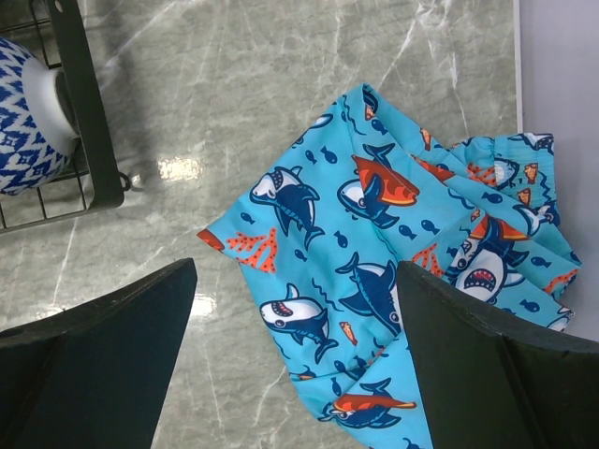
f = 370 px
How far should the end effector advance along its axis to be level with the blue-and-white patterned bowl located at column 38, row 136, in cm? Reply in plain English. In the pointing direction, the distance still to close between the jaws and the blue-and-white patterned bowl is 12.1 cm.
Where does the shark-print cloth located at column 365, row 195 sit, left or right, with respect to the gripper? Reply in plain English. The shark-print cloth is positioned to the gripper's right.
How far to go forward till I'm level with the shark-print cloth, in cm? Reply in plain English. The gripper's remaining advance to be level with the shark-print cloth is 13.5 cm.
Tell me whether the blue-and-white patterned bowl is left or right of the end effector. Reply in plain English. To grasp the blue-and-white patterned bowl, the jaws have to slide left.
